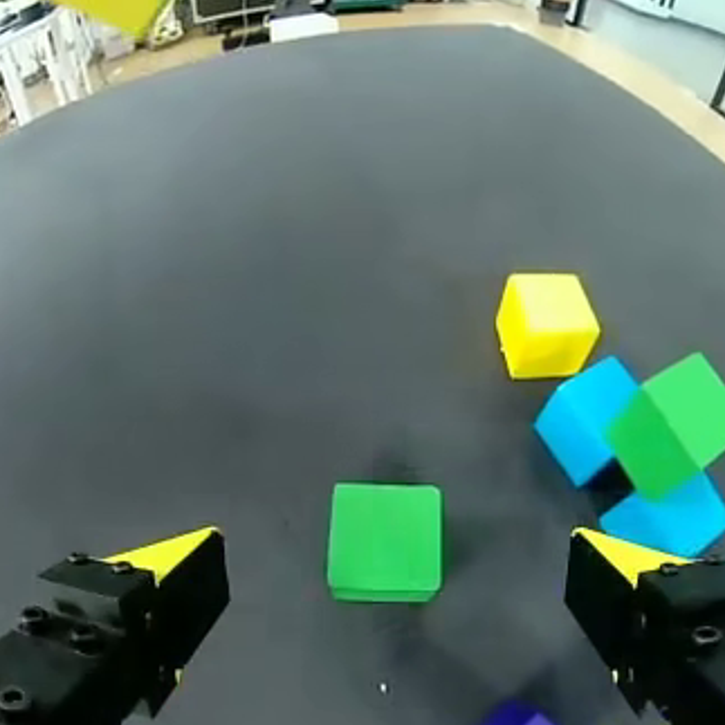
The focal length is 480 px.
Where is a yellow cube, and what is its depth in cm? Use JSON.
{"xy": [546, 324], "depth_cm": 16.6}
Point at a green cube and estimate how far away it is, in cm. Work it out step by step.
Pixel: (387, 530)
Opposite edges: (328, 543), (441, 543)
Size in pixels = 441 - 328 = 113 px
Actual size ≈ 2.9 cm
Depth = focal length · actual size / size in pixels = 480 · 2.9 / 113 = 12.3 cm
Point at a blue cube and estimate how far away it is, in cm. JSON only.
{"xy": [582, 409], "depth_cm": 14.8}
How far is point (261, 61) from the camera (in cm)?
36.4
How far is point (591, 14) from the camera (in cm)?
306.3
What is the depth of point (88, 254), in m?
0.210
